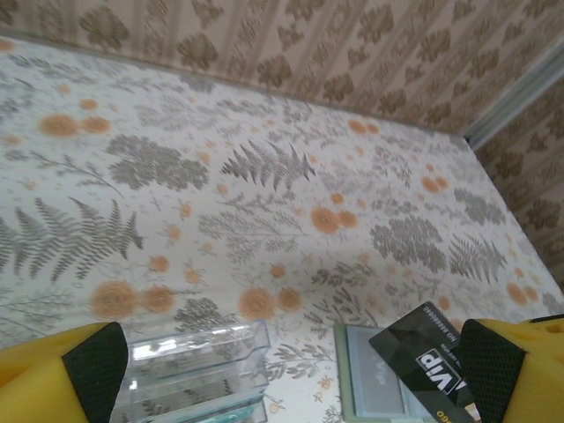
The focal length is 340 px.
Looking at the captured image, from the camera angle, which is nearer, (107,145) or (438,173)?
(107,145)

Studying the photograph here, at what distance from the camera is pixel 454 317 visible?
49.2cm

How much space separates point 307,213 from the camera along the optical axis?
0.50 m

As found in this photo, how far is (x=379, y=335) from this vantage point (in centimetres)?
23.3

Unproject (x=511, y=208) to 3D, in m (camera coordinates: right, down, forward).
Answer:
(0.534, -0.009, 0.802)

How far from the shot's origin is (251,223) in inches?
17.70

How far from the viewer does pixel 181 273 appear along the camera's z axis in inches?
14.75

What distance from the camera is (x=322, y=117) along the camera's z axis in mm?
652

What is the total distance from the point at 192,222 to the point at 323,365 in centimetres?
22.4

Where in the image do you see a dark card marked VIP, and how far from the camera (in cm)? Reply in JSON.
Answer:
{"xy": [425, 355], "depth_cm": 22.1}

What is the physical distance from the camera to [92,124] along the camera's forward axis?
0.44 metres

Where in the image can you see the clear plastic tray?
[198,370]

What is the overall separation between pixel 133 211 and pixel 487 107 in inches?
32.88

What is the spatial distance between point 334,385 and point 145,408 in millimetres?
190

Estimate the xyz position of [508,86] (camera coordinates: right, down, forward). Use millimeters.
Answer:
(516, -289, 782)

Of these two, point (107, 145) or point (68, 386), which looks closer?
point (68, 386)

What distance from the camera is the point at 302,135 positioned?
598 mm

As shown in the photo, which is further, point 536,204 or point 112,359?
point 536,204

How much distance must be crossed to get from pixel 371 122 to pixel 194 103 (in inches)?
14.50
